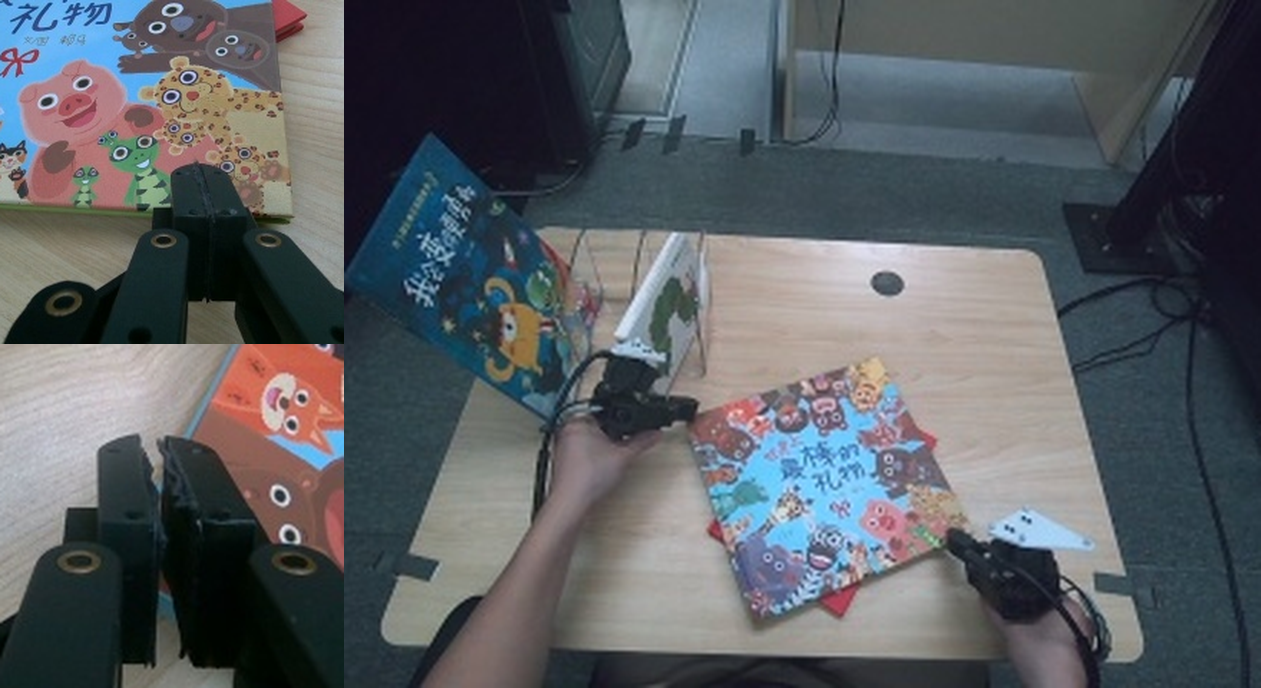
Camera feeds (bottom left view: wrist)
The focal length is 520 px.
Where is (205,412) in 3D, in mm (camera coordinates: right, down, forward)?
(7, -24, 120)

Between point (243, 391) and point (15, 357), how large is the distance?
0.061 meters

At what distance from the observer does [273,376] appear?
0.140 metres

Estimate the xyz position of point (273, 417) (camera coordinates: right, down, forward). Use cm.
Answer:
(2.4, -2.4, 12.9)

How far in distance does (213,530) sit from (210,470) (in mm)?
18

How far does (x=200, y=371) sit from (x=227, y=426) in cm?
4.4

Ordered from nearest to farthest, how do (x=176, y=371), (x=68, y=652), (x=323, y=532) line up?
(x=68, y=652) < (x=323, y=532) < (x=176, y=371)

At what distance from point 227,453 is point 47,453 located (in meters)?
0.046

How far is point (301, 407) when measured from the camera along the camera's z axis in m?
0.143

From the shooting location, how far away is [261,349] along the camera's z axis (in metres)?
0.142

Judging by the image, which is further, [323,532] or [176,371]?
[176,371]

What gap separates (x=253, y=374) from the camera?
13.4cm

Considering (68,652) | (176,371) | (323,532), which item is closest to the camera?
(68,652)

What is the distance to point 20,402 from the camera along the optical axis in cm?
13.1

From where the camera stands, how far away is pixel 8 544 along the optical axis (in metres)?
0.119

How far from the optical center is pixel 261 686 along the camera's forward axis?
76mm

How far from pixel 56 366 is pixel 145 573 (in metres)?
0.081

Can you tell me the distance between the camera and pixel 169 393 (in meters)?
0.151

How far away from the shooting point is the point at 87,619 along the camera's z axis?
0.062 metres

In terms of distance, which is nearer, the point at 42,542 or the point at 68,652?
the point at 68,652

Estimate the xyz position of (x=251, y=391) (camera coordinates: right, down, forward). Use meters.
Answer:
(0.019, -0.031, 0.130)

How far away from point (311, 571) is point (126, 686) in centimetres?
6.4
